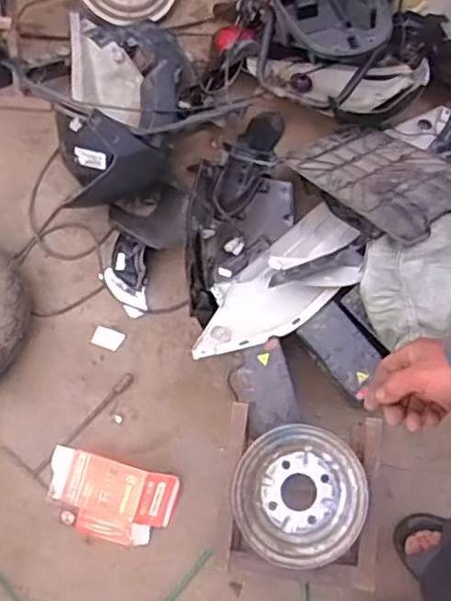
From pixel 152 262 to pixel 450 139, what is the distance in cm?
74.9

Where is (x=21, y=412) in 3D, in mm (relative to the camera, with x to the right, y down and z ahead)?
(-427, 233, 1452)

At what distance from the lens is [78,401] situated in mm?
1452

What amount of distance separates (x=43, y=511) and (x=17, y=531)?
6.4cm

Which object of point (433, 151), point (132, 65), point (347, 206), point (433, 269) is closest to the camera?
point (433, 269)

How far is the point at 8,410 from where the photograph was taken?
145.4 centimetres

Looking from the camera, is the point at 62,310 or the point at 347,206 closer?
the point at 347,206

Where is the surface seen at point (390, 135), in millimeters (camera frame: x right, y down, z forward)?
(380, -379, 1482)

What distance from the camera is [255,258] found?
1.464 m

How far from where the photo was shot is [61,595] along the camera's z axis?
136.6 centimetres

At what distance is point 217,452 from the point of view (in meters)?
1.414

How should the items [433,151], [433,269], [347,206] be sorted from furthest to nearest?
[433,151]
[347,206]
[433,269]

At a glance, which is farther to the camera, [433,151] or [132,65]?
[132,65]

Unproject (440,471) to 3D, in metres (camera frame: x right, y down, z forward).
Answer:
(0.431, 0.341, 1.324)

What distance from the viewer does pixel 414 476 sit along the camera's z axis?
52.25 inches

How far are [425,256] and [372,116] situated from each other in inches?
16.34

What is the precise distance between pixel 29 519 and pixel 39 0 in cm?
136.8

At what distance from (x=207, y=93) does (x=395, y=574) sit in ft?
3.663

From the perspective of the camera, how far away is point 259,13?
1.608 meters

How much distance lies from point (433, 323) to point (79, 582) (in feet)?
2.797

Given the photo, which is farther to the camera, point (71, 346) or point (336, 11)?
point (336, 11)

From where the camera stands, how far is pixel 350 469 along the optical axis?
3.710ft

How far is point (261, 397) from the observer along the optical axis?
1294 millimetres
